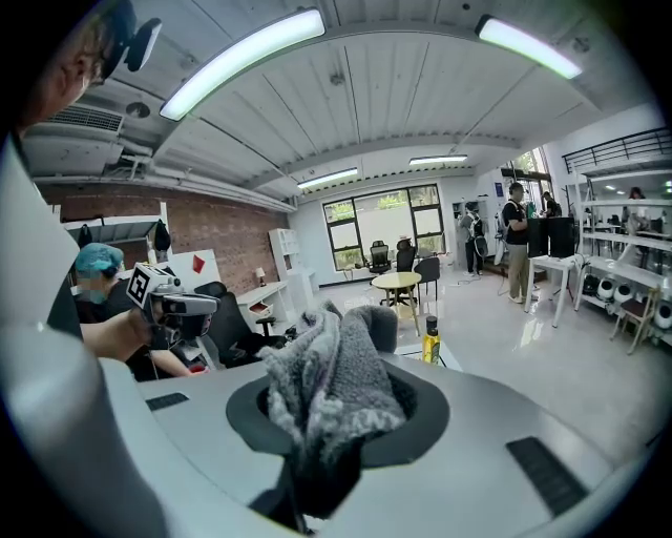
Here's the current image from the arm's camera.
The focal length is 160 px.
Between the spot at pixel x=282, y=188 and the spot at pixel x=210, y=268, which is at greater depth?
the spot at pixel x=282, y=188

For the spot at pixel x=464, y=158 and the spot at pixel x=335, y=287, whose distance to the camera is larger?
the spot at pixel x=335, y=287

Does the camera see the spot at pixel x=461, y=309 from a shorter distance than the spot at pixel x=374, y=254?
yes

From the camera, how far is the spot at pixel x=292, y=317?
3.15 metres

